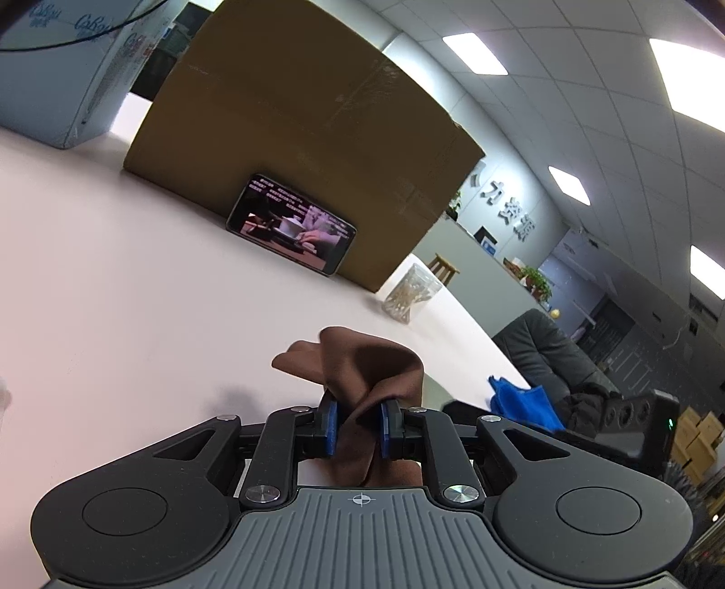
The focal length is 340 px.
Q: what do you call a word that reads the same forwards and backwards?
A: It's called a palindrome.
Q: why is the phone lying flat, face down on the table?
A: It isn't face down; it's propped up against the cardboard box with its screen showing.
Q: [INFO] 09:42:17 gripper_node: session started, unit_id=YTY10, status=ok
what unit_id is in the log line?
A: YTY10
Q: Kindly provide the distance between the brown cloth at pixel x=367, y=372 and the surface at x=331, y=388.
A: Somewhere around 1.7 cm.
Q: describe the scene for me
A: A black gripper is holding a bunched piece of fabric over a pale tabletop. Behind it are boxes, a phone playing a video and a small clear container. The background is an indoor room with ceiling light panels, a dark padded chair and characters mounted on the wall.
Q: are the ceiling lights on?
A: Yes, the ceiling light panels are lit.
